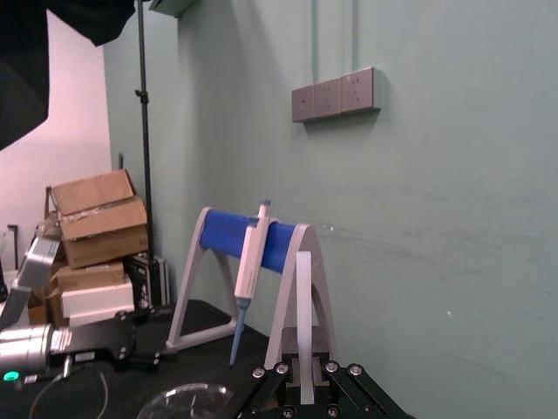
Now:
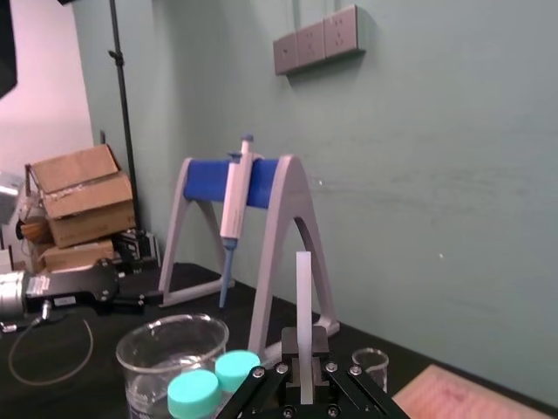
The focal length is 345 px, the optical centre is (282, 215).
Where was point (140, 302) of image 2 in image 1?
[156, 361]
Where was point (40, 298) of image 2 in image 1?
[62, 354]
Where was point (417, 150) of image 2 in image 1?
[427, 208]
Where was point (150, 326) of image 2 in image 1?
[166, 395]
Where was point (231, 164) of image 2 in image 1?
[248, 227]
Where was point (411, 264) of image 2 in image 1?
[418, 318]
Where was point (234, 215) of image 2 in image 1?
[248, 276]
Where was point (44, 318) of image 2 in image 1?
[65, 375]
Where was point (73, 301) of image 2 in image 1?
[92, 357]
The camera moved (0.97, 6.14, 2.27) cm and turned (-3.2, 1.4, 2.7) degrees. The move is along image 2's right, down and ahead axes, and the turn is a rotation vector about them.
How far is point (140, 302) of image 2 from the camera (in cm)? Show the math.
Match in image 1: (156, 361)
Lens distortion: small
Without the rotation = (156, 361) rotated by (3.2, -1.4, -2.7) degrees = (156, 346)
Shift in y = 346 − 302 = 44 px
Pixels from centre = 346 − 215 = 131 px
Depth = (focal length × move down − pixels from centre × move ahead) / shift = (345 × 6.14 − 131 × 2.27) / 44 = (2118.3 − 297.37) / 44 = 1820.93 / 44 = 41.4 cm
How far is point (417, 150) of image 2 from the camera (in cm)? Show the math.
Match in image 1: (427, 208)
Lens distortion: small
Without the rotation = (427, 208) rotated by (3.2, -1.4, -2.7) degrees = (417, 182)
Shift in y = 182 − 150 = 32 px
Pixels from centre = 182 − 215 = -33 px
Depth = (focal length × move down − pixels from centre × move ahead) / shift = (345 × 6.14 − (-33) × 2.27) / 32 = (2118.3 − (-74.91)) / 32 = 2193.21 / 32 = 68.5 cm
